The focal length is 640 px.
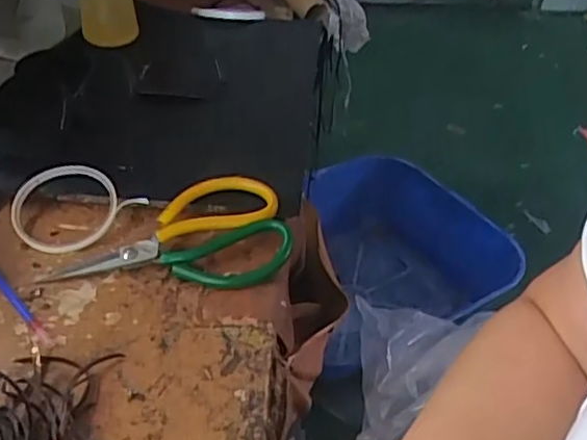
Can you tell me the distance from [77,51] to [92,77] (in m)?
0.08

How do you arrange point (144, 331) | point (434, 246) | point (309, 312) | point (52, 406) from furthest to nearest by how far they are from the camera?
point (434, 246)
point (309, 312)
point (144, 331)
point (52, 406)

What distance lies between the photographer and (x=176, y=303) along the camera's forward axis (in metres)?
0.47

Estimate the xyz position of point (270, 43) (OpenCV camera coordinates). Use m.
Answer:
(-0.030, -0.223, 0.813)

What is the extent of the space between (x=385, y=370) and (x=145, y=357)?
0.63m

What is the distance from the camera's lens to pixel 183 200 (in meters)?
0.53

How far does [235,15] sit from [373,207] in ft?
2.42

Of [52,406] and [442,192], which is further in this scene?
[442,192]

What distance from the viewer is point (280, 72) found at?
91.4 cm

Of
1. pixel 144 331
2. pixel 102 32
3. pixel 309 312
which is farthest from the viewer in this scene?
pixel 102 32

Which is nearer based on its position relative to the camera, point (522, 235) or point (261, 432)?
point (261, 432)

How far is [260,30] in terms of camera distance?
2.643ft

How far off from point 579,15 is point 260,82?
199.2 centimetres

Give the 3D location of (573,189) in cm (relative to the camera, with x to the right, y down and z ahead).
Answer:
(72.3, -7.8, 165.1)

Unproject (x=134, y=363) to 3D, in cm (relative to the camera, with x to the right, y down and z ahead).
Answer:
(-10.7, 9.7, 42.8)

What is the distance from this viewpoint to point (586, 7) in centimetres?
246.0

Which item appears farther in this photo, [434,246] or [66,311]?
[434,246]

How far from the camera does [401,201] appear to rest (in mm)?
1501

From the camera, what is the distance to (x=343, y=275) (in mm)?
1450

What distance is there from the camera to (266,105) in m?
0.99

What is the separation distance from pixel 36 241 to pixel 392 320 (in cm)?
67.6

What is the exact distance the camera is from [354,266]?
1.47m

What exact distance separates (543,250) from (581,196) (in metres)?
0.19
